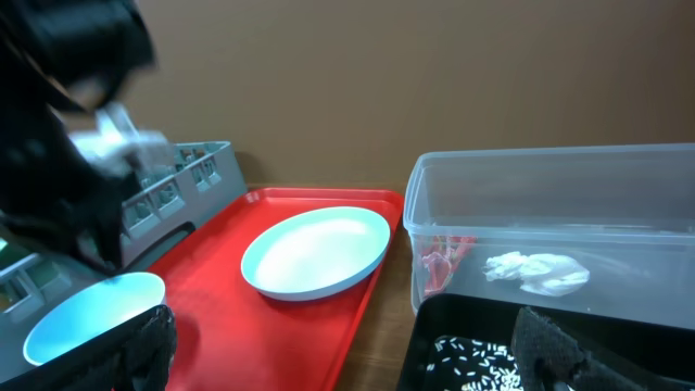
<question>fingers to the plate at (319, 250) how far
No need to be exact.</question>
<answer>15 inches</answer>
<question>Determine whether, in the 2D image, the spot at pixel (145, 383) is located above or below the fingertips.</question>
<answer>below</answer>
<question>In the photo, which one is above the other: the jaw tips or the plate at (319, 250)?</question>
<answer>the plate at (319, 250)</answer>
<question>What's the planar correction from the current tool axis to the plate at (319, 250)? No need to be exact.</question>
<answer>left 1 inch, down 7 inches</answer>
